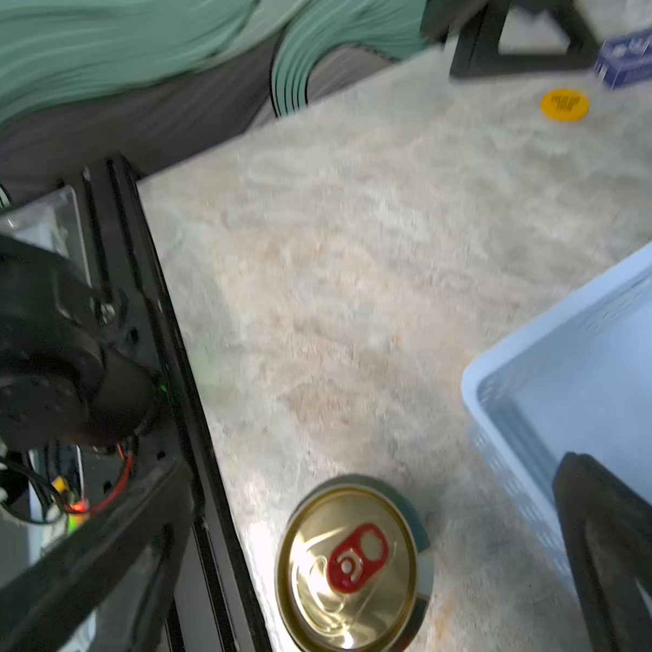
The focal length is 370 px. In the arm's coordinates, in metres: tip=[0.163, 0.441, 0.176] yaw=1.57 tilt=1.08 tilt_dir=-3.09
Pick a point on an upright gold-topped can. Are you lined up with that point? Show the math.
Upright gold-topped can: pixel (349, 571)
Going straight down, the gripper lands at: (387, 562)
Error right in the picture: about -0.018 m
Error up in the picture: about -0.003 m
Picture right, in the arm's axes = (cos(yaw), sin(yaw)) = (cos(1.57), sin(1.57)) = (0.001, 1.000)
Picture up, in the arm's axes = (-sin(yaw), cos(yaw)) = (-1.000, 0.001)
Move = error right * picture right + error up * picture up = -0.018 * (0.001, 1.000) + (-0.003) * (-1.000, 0.001) = (0.003, -0.018) m
Target = tip + move = (0.163, 0.441) + (0.003, -0.018) = (0.166, 0.423) m
Length of the move = sqrt(0.003^2 + (-0.018)^2) = 0.018 m
Lined up (within 0.02 m)? 0.018 < 0.02, so yes
